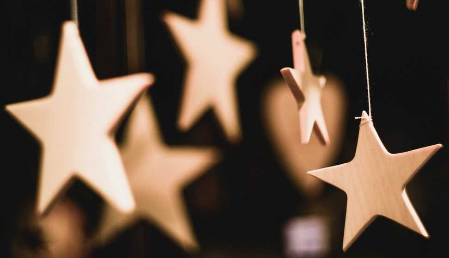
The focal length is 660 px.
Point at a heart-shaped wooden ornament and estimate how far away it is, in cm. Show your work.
Location: (290, 135)
Opposite edges: (282, 80), (307, 197)
Apparent size = sqrt((307 - 282)**2 + (197 - 80)**2) = 120 px
Actual size ~ 9.5 cm
Distance from the camera = focal length * actual size / apparent size = 660 * 9.5 / 120 = 52.2 cm
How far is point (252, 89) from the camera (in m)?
0.58
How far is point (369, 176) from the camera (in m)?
0.32
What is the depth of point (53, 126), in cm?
37.4
